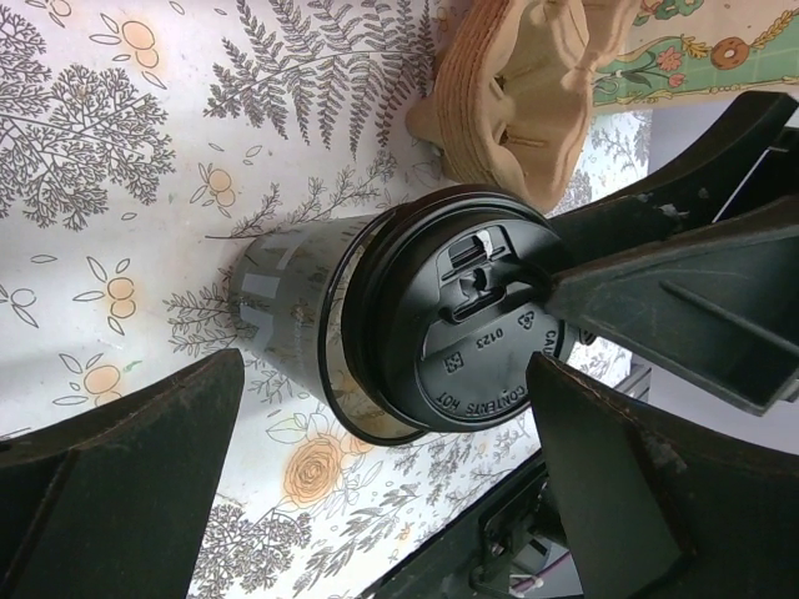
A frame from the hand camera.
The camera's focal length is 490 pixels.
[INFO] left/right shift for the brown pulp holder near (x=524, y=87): 8.2 centimetres to the right
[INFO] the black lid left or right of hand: right
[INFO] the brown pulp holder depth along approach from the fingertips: 20.8 centimetres
